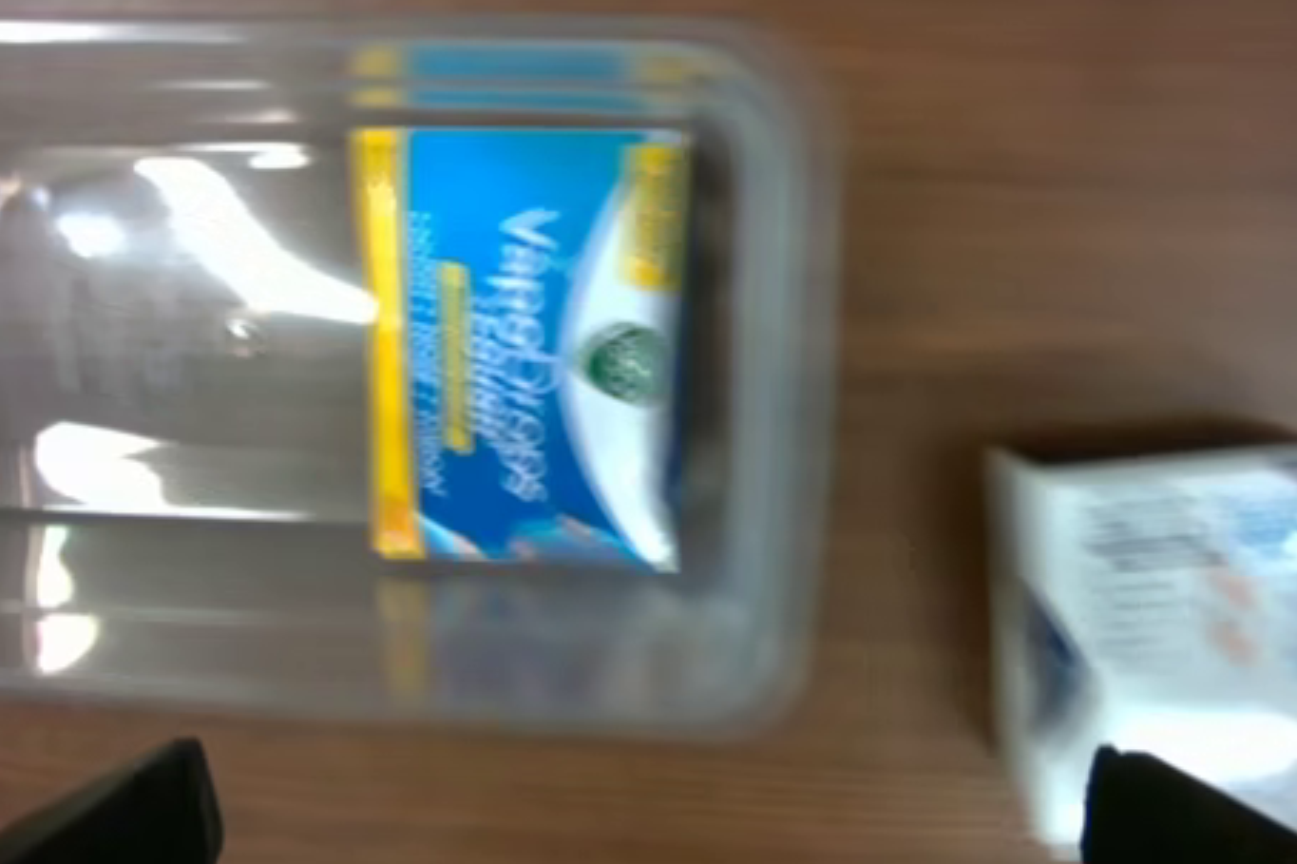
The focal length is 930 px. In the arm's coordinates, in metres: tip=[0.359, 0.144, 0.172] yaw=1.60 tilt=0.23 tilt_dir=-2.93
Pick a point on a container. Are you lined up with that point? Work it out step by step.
Container: pixel (69, 434)
Spot straight below the gripper: (703, 442)
Gap right in the image: about -0.196 m
Gap up in the image: about -0.001 m
Image right, in the arm's axes = (cos(yaw), sin(yaw)) = (cos(1.60), sin(1.60)) = (-0.029, 1.000)
Image up, in the arm's axes = (-sin(yaw), cos(yaw)) = (-1.000, -0.029)
Move = gap right * image right + gap up * image up = -0.196 * (-0.029, 1.000) + (-0.001) * (-1.000, -0.029) = (0.007, -0.196) m
Goal = tip + move = (0.359, 0.144) + (0.007, -0.196) = (0.366, -0.052) m
Distance to move = sqrt(0.007^2 + (-0.196)^2) = 0.196 m
Lined up (within 0.02 m)? 0.196 >= 0.02, so no
